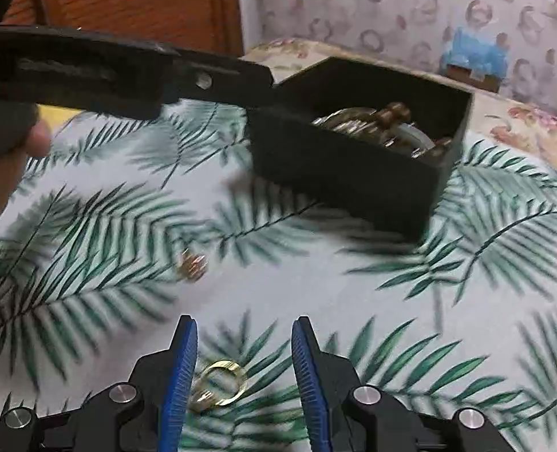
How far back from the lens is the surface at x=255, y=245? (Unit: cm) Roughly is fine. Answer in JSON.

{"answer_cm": 20}

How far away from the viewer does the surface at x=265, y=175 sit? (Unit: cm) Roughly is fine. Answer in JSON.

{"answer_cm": 24}

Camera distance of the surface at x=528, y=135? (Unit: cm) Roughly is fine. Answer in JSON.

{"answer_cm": 91}

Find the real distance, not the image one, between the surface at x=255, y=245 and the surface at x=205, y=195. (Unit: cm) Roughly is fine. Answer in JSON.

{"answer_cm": 6}

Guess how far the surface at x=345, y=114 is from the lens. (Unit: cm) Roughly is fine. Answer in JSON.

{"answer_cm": 27}

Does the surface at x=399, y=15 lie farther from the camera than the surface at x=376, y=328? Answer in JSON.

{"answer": true}

